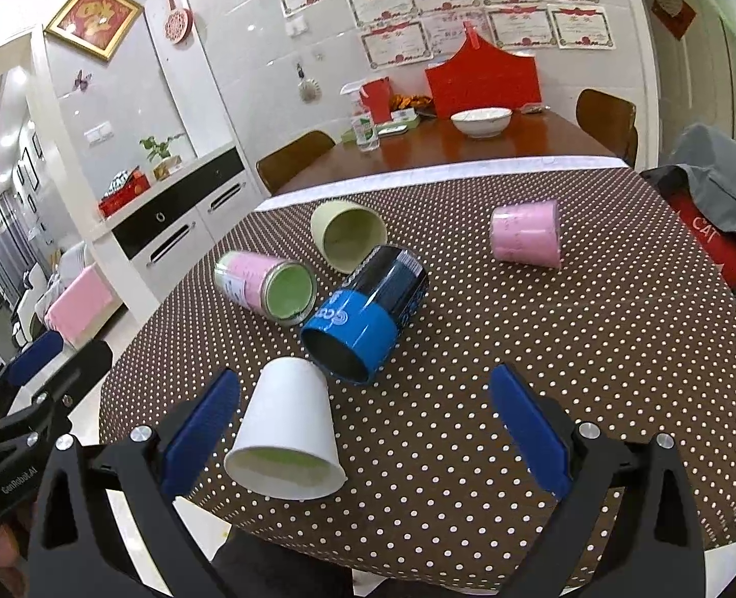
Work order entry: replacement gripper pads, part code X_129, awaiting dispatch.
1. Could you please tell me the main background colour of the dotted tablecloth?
Dark brown
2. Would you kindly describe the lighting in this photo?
The room is brightly and fairly evenly lit.
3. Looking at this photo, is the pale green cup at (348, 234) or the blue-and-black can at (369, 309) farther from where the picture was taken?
the pale green cup
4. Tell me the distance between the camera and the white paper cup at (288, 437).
158 millimeters
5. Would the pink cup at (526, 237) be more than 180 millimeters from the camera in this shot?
yes
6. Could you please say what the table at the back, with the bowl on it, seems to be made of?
It seems to be made of polished wood.
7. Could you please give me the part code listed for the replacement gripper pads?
X_129
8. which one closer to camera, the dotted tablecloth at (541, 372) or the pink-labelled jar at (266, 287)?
the dotted tablecloth
